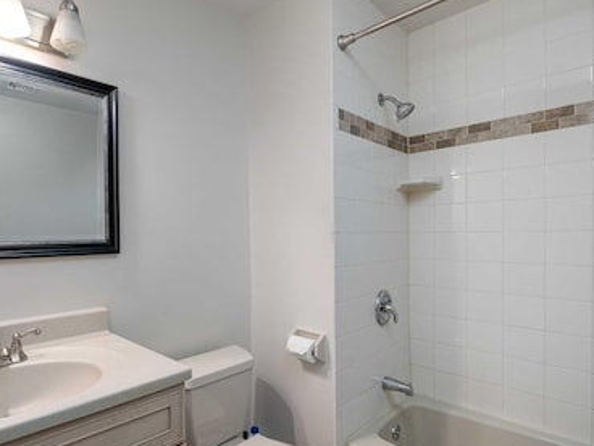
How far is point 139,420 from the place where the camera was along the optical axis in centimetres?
87

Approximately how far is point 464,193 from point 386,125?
0.52 metres

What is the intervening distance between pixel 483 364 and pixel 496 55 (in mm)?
1499

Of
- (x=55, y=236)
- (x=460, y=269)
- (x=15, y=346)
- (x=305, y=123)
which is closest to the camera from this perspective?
(x=15, y=346)

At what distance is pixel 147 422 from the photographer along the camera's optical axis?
2.91ft

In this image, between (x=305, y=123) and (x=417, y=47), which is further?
(x=417, y=47)

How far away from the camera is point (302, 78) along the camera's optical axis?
5.80ft

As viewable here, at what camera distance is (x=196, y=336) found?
1602mm

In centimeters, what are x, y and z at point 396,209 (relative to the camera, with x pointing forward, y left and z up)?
(213, -48, 6)

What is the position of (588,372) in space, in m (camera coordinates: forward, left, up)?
(1.84, -1.18, -0.64)

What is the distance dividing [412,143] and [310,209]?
34.3 inches

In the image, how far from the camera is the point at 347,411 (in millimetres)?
1677

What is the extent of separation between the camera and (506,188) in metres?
2.03

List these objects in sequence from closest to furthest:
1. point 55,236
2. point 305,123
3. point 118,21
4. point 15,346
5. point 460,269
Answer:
point 15,346 → point 55,236 → point 118,21 → point 305,123 → point 460,269

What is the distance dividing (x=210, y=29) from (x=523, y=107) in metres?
1.50

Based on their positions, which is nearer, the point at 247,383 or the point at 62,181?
the point at 62,181

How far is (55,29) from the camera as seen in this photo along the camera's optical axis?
1118mm

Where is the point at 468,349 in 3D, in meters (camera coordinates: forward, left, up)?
(2.07, -0.82, -0.65)

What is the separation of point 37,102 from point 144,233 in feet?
1.97

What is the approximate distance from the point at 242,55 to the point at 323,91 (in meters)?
0.55

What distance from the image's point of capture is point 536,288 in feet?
6.39

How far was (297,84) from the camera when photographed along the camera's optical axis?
1783 mm

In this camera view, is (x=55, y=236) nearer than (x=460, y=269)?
Yes
